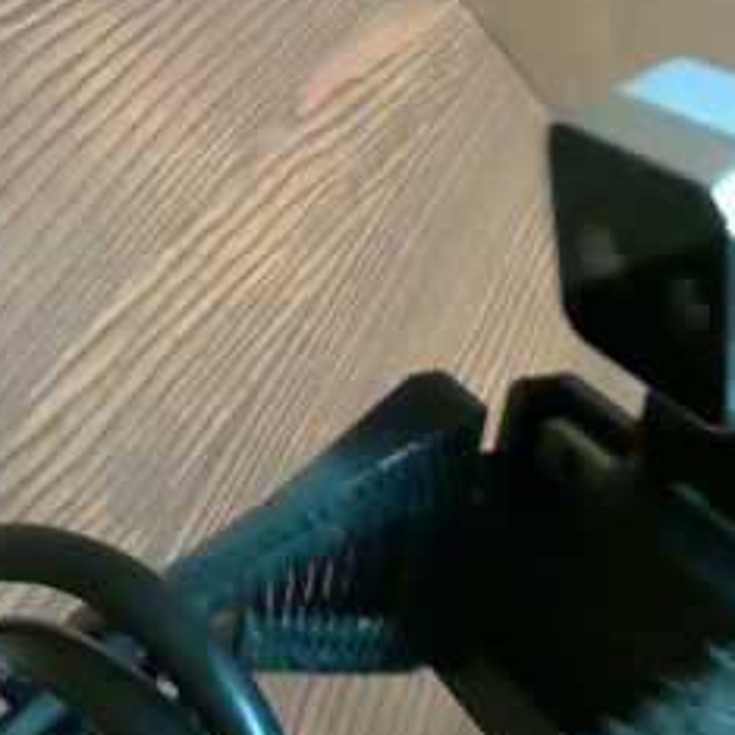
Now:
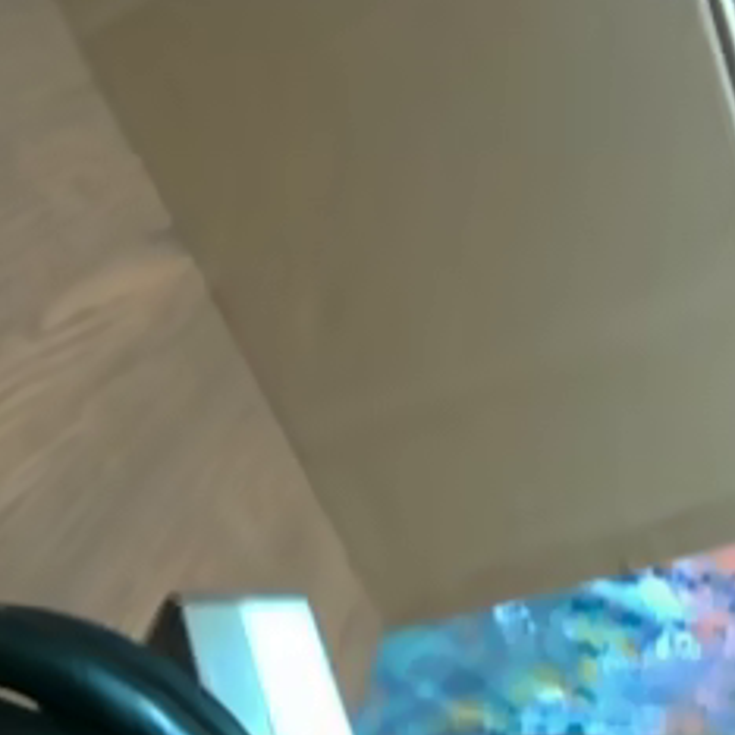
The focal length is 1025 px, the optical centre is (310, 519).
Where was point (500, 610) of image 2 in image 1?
out of view
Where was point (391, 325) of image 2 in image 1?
[709, 4]
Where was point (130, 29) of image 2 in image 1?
out of view
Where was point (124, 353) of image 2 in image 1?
[399, 119]
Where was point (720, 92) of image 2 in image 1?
out of view
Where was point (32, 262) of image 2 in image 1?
[279, 38]
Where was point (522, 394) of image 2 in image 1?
out of view
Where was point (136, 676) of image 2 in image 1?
on the gripper
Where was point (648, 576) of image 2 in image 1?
out of view
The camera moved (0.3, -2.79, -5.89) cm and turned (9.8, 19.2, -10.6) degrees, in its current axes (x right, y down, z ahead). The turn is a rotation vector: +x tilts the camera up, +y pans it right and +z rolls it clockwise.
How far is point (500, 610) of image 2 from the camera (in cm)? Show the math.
In image 1: out of view, so can't triangulate
Depth by eye ≈ 100.2 cm
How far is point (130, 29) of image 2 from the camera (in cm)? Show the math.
In image 1: out of view, so can't triangulate
Depth by eye ≈ 78.4 cm
